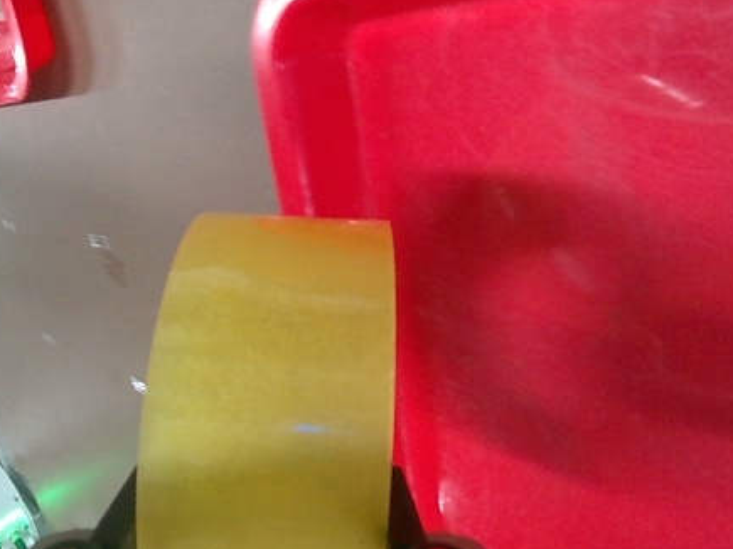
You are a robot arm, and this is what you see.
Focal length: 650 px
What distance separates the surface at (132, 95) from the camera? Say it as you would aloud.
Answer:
Fifteen inches.
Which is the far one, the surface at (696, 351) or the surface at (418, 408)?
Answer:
The surface at (418, 408).
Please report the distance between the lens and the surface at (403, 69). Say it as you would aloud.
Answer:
Nine inches.
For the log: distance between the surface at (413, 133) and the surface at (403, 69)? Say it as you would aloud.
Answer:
One inch.
